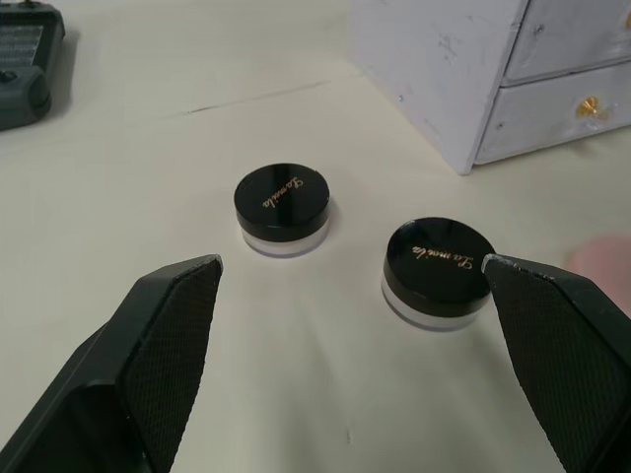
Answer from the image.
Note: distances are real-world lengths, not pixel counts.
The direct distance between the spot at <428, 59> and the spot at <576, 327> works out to 23.9 cm.
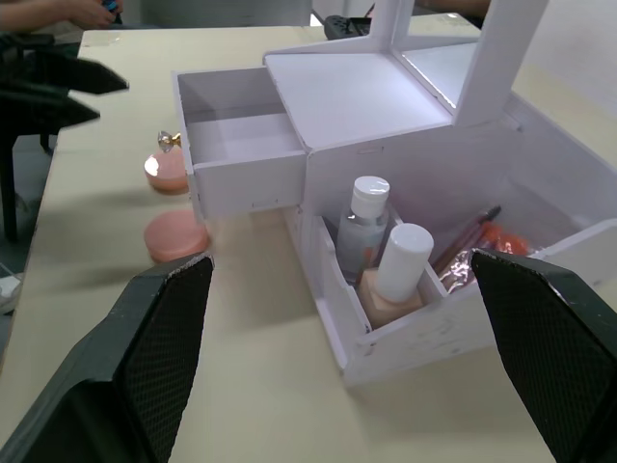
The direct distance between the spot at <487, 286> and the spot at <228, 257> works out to 26.9 cm.
